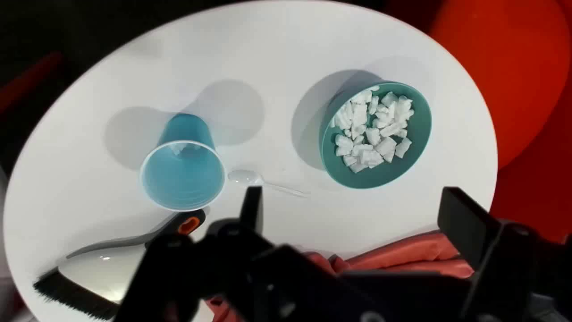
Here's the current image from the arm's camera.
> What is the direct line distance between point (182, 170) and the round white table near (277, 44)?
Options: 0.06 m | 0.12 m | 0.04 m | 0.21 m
0.21 m
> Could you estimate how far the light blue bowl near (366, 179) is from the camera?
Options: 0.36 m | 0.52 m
0.52 m
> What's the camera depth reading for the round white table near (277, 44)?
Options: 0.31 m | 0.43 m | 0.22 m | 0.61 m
0.43 m
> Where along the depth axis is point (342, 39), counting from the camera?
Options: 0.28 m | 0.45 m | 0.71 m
0.45 m
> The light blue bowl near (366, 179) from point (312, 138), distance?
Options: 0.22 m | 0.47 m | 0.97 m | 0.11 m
0.11 m
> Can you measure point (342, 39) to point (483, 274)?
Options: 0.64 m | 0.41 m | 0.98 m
0.41 m
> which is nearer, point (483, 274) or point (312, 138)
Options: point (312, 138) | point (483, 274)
point (483, 274)
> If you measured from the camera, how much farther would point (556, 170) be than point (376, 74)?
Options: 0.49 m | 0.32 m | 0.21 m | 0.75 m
0.32 m
